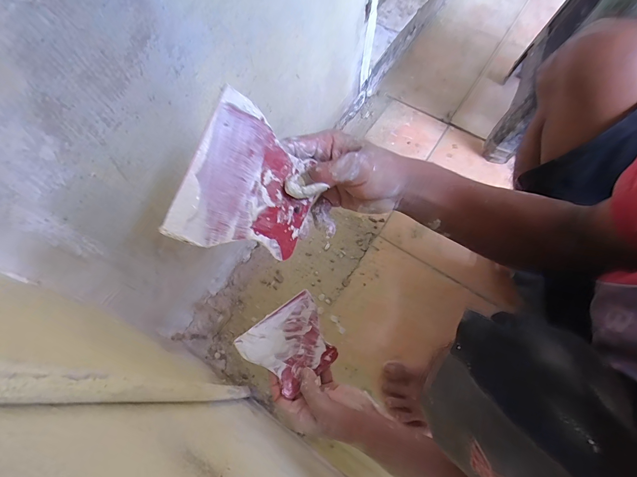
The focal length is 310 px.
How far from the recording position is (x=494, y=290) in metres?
0.653

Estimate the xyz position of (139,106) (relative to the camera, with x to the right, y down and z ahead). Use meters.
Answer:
(-0.168, -0.124, 0.295)

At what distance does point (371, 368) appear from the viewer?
2.007 ft

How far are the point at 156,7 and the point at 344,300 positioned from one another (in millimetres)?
549

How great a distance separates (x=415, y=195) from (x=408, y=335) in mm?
400

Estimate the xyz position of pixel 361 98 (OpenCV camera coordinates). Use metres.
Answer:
(0.114, -0.371, 0.829)

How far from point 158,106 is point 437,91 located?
2.715 feet

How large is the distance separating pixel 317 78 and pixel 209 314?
19.50 inches

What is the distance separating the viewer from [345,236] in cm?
71.2

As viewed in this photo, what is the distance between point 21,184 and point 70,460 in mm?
217

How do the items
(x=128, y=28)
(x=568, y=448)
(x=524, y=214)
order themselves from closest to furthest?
(x=568, y=448)
(x=128, y=28)
(x=524, y=214)

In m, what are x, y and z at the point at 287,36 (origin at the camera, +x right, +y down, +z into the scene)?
(-0.044, -0.284, 0.440)

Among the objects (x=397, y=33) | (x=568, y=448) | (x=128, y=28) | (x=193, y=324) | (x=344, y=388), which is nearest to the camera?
(x=568, y=448)

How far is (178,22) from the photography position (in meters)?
0.287

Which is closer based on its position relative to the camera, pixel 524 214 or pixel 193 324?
pixel 524 214

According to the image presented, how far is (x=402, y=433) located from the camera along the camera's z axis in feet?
1.273

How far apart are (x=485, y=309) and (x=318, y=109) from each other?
20.87 inches

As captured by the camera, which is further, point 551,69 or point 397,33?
point 397,33

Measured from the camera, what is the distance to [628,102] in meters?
0.340

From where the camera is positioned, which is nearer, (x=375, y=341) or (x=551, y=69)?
(x=551, y=69)

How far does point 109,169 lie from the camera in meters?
0.300

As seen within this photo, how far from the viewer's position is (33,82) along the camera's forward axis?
0.714 feet

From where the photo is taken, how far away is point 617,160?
36.9cm
